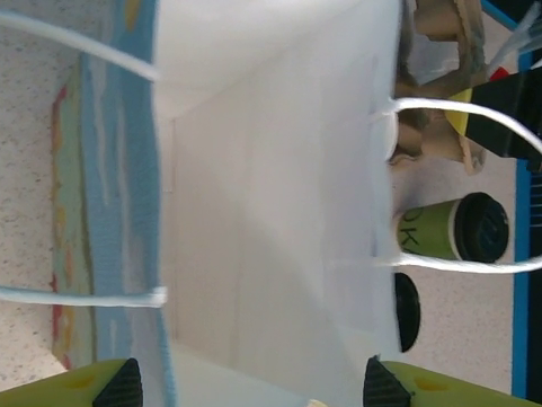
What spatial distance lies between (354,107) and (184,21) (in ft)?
0.31

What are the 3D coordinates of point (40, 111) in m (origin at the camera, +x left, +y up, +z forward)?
(0.192, 0.077, 0.356)

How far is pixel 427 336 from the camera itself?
0.62 metres

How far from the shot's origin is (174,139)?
394 millimetres

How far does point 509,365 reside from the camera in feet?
2.40

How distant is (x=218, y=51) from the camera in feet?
0.83

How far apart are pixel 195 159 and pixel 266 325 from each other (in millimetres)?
154

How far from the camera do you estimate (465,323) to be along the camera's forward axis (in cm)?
67.1

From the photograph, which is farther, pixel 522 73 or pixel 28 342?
pixel 28 342

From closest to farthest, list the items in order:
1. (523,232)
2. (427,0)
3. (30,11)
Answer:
(30,11)
(427,0)
(523,232)

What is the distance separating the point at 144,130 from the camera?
0.461ft

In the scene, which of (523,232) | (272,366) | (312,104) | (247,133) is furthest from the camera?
(523,232)

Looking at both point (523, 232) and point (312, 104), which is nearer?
point (312, 104)

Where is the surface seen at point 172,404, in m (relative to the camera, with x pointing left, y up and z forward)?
(0.029, -0.060, 0.128)

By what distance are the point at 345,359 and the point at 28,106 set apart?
0.31 m

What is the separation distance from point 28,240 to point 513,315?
2.451 ft

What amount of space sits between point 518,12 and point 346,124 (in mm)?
797

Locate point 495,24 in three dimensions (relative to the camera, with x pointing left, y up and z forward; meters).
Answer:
(-0.394, 0.315, 0.801)

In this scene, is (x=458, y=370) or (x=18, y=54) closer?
(x=18, y=54)

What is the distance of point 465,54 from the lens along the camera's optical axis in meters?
0.38

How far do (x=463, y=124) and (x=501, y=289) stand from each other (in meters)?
0.50

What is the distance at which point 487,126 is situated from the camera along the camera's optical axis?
1.073ft

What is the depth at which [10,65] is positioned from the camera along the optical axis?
0.35 meters
